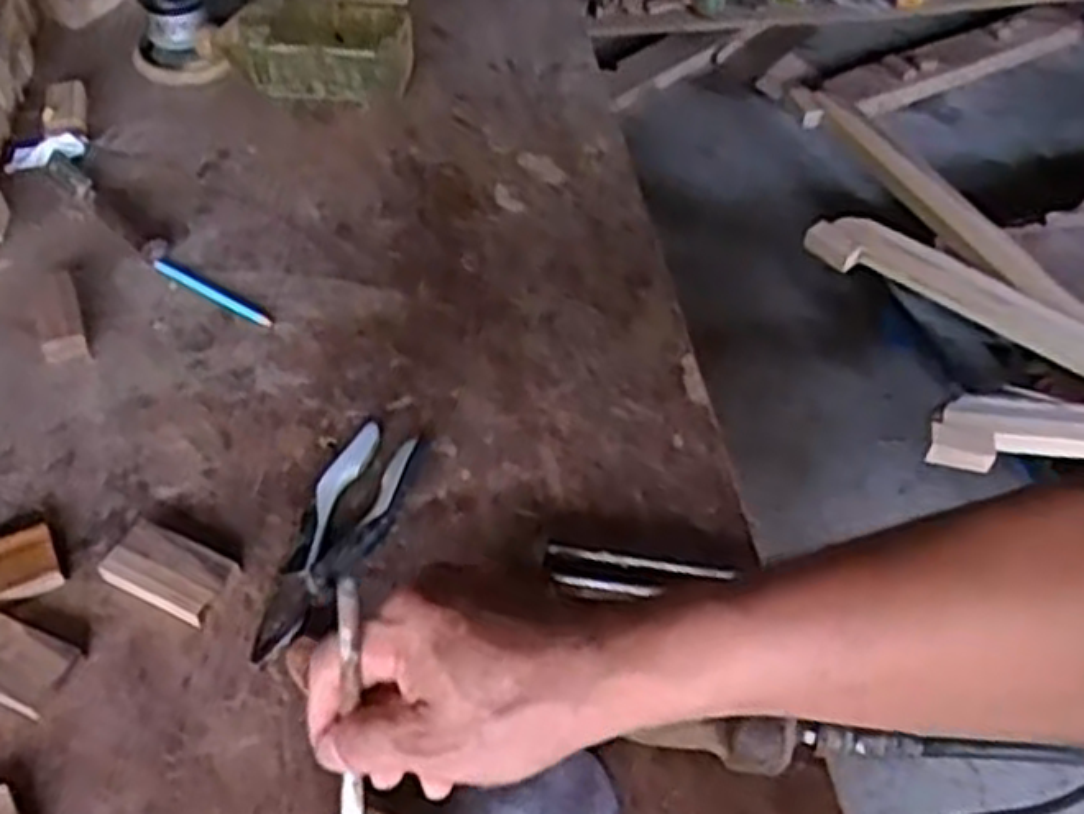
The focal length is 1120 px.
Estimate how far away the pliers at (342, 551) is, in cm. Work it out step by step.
Edges: (374, 419), (272, 658)
Actual size across the line of sight ≈ 17.6 cm
Size in the image = √((374 - 272)² + (658 - 419)²) = 260 px
Distance = focal length · actual size / size in the image = 1120 · 17.6 / 260 = 75.8 cm
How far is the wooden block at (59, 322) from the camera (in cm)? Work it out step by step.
Edges: (49, 274), (67, 362)
Actual size across the line of sight ≈ 7.2 cm
Size in the image = √((67 - 49)² + (362 - 274)²) = 90 px
Distance = focal length · actual size / size in the image = 1120 · 7.2 / 90 = 89.6 cm
